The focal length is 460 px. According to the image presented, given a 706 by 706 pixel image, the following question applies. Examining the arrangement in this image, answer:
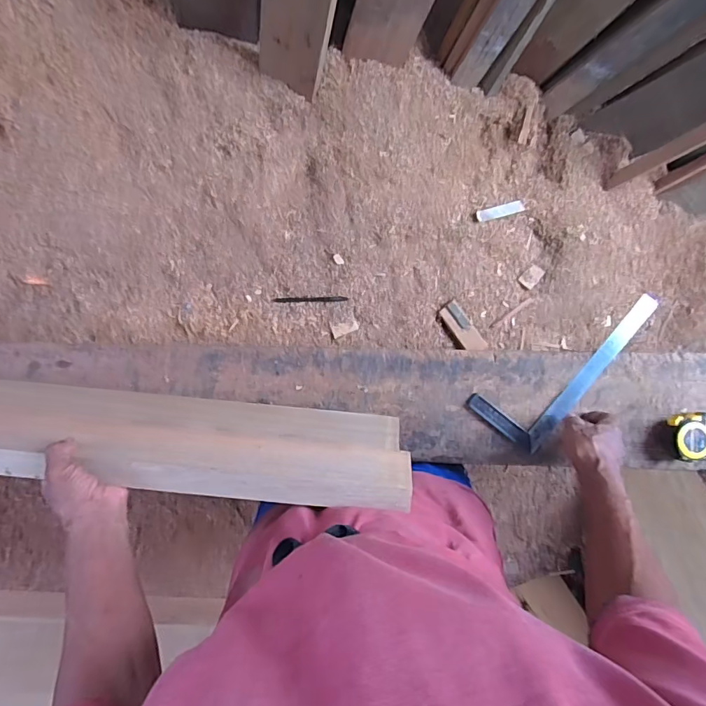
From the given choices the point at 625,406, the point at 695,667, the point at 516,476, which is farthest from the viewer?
the point at 516,476

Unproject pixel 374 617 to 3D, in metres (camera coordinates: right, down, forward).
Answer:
(0.014, 0.163, 0.280)

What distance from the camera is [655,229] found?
39.29 inches

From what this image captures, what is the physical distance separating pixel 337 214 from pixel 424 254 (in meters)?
0.180

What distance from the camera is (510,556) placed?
4.309 ft

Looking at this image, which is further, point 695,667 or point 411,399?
point 411,399

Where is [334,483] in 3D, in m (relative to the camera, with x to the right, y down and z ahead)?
(-0.022, 0.155, 0.541)

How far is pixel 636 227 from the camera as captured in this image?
3.176ft

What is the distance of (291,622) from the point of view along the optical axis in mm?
326

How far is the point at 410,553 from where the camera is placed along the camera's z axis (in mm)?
373

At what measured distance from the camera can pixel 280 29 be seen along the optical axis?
0.704 m

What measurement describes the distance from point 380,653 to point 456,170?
0.823m

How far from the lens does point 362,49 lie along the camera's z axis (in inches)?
30.55

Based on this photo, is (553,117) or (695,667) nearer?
(695,667)

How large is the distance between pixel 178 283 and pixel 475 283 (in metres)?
0.565

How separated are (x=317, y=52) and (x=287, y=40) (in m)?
0.050

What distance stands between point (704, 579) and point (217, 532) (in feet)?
4.095

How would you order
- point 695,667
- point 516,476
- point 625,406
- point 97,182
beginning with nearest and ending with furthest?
point 695,667 → point 625,406 → point 97,182 → point 516,476

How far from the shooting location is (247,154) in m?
0.819

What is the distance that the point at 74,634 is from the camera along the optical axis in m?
0.430

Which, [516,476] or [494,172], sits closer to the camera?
[494,172]

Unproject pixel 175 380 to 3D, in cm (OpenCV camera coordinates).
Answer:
(-28.6, 4.4, 74.8)

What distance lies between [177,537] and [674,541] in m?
1.335
